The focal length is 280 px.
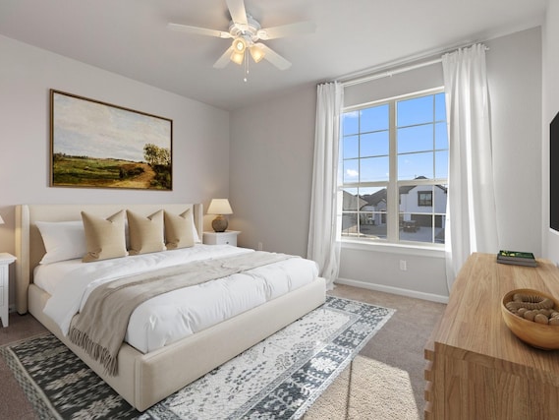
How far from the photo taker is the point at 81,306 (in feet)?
6.66

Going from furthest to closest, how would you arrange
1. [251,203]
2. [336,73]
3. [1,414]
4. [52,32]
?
[251,203]
[336,73]
[52,32]
[1,414]

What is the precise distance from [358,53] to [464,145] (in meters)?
1.50

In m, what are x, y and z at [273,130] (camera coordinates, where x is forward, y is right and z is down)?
(4.48, -0.08, -1.25)

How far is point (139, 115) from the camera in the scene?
154 inches

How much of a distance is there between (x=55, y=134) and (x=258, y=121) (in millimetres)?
2634

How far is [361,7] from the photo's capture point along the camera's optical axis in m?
2.36

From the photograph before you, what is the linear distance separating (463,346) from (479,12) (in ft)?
9.44

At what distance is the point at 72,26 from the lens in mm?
2710

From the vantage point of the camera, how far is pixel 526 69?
259cm

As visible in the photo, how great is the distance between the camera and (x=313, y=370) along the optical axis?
190 cm

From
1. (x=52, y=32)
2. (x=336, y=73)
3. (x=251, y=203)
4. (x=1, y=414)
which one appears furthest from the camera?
(x=251, y=203)

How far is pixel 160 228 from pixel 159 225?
4cm

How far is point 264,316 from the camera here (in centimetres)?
221

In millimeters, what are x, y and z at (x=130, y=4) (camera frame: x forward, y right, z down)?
(2416, -1230, -1701)

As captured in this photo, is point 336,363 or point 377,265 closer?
point 336,363

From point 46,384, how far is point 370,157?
3.67m

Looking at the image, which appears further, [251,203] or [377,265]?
[251,203]

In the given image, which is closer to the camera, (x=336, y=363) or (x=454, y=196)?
(x=336, y=363)

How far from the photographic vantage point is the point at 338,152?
3.73m

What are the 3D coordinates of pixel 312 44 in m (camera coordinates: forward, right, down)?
(2.95, 0.35, -1.72)

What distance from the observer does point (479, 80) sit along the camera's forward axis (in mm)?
2744

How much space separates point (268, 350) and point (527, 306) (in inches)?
65.3
